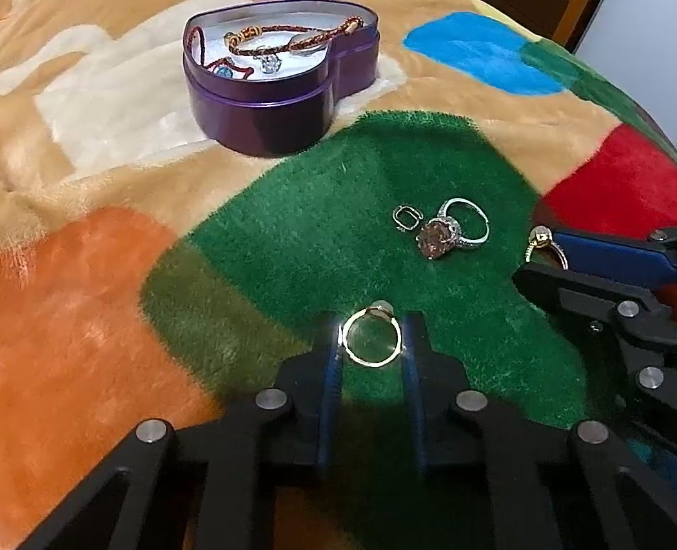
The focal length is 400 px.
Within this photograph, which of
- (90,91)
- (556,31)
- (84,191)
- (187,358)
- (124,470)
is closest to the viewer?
(124,470)

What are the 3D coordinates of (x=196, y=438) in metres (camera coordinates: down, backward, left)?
(0.035, -0.075, 0.030)

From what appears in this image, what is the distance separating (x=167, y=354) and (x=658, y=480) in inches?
4.65

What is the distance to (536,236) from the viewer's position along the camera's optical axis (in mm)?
139

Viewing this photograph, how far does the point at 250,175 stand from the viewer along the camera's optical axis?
150 millimetres

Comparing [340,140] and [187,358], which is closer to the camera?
[187,358]

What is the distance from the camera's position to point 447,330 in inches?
4.77

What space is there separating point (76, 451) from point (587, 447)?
0.110m

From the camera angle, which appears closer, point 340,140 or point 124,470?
point 124,470

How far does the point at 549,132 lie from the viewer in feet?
0.522

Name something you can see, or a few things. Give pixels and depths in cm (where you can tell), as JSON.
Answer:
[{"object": "purple heart tin", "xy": [280, 81], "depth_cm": 12.9}, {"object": "braided bracelet", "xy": [289, 36]}, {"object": "gold ring", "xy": [371, 340]}, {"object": "blanket", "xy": [51, 171], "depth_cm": 14.5}]

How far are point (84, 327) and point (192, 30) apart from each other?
147mm

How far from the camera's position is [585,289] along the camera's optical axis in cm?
11.2

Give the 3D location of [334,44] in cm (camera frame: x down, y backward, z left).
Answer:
(-9.7, -14.8, 0.3)

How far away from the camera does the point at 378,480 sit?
0.315 feet

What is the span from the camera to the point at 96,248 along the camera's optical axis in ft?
0.417

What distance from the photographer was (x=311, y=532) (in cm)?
8.5

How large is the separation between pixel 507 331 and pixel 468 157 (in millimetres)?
75
